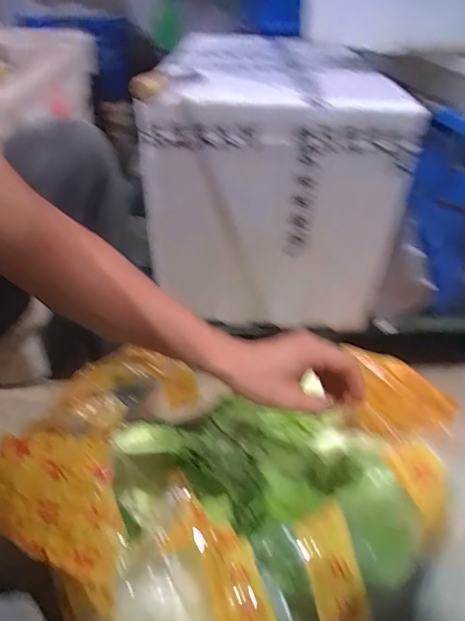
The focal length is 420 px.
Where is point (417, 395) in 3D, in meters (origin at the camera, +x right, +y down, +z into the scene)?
(0.274, 0.126, 0.616)

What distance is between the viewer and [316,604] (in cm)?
43.9

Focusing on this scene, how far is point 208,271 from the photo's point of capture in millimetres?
798

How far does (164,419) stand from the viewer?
2.315 ft

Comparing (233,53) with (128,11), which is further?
(128,11)

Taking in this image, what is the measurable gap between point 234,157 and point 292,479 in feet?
1.551

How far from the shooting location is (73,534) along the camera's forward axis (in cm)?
38.2

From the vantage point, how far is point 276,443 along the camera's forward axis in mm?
660

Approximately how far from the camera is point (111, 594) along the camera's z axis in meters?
0.365

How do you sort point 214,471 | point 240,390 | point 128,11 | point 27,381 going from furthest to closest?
point 128,11, point 27,381, point 214,471, point 240,390

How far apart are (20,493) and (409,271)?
744mm

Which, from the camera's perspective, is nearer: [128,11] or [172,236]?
[172,236]

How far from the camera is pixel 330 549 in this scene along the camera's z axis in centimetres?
45.9

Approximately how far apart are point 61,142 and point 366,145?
1.313ft

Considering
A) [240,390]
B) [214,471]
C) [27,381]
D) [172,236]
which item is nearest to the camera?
[240,390]

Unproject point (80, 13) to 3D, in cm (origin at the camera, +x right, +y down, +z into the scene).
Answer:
(-62.7, -122.0, 171.6)

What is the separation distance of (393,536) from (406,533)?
16 mm

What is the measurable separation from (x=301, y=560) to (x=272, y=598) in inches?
1.86

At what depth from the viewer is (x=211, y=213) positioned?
679 mm

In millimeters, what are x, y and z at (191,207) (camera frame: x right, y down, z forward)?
(-68, -169, 687)

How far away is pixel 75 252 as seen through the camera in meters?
0.381

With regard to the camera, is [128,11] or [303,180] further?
[128,11]

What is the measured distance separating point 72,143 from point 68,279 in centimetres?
17.3
